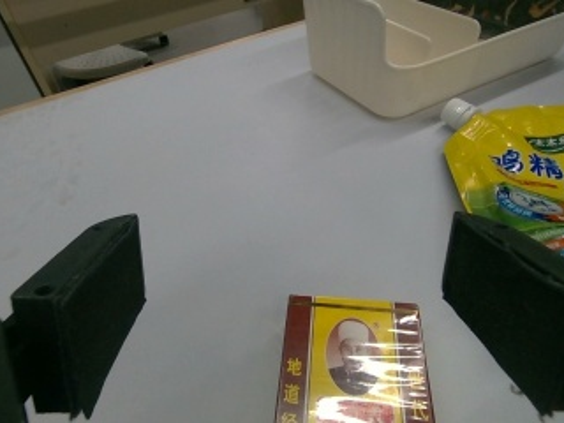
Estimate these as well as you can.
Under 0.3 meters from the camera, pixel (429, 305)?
yes
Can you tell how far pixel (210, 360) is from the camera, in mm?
~185 millimeters
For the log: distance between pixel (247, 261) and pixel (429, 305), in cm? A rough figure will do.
~10 centimeters
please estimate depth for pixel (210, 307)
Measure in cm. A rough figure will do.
~21 centimeters
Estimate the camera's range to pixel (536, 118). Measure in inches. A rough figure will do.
~12 inches
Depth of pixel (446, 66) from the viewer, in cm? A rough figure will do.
~30 centimeters
